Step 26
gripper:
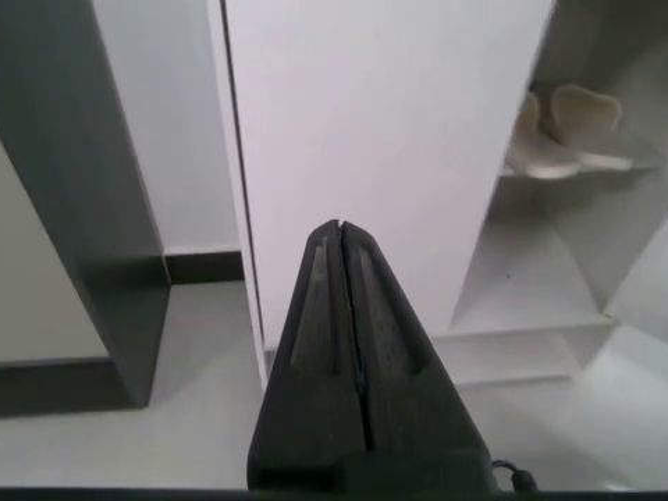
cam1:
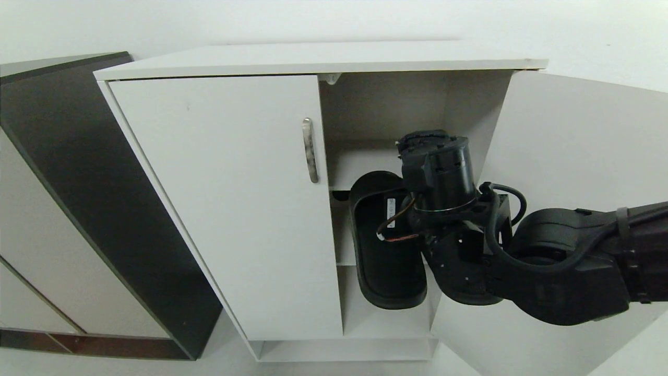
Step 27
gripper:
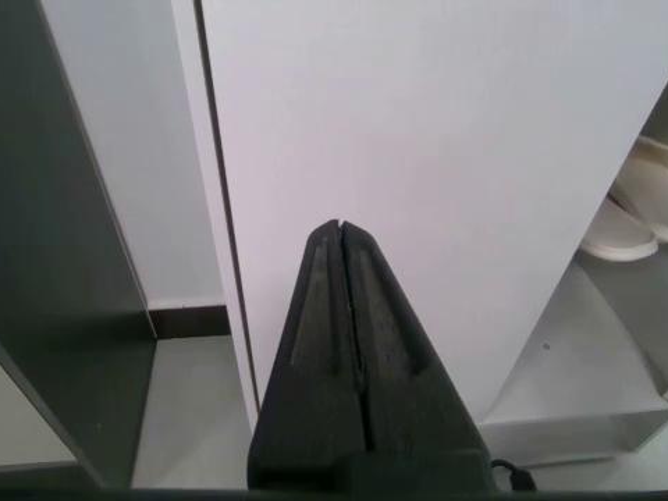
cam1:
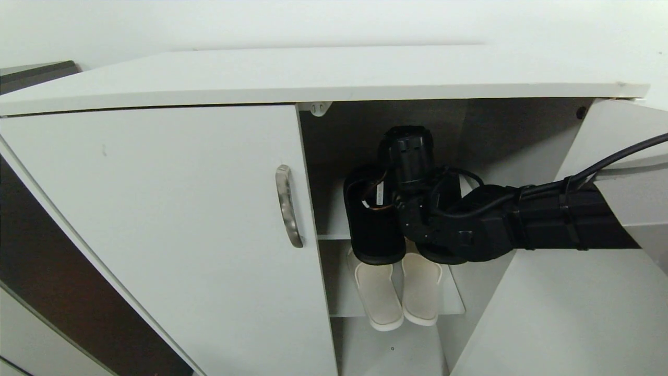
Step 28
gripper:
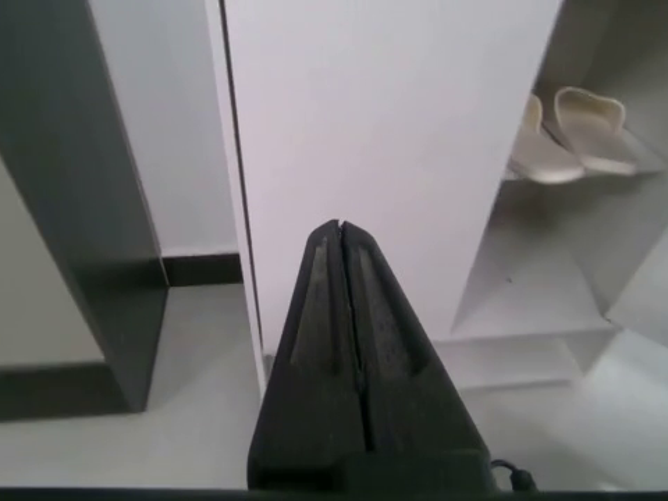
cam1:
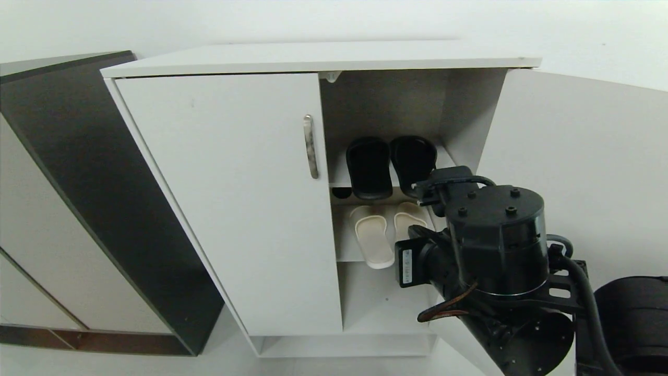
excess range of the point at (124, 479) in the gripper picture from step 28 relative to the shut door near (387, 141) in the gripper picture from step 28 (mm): 174
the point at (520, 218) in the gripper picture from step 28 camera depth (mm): 783
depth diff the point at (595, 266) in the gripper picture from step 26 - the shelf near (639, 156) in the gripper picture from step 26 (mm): 122
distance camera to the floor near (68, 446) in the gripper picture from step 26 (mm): 613
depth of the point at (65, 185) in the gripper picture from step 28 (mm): 462
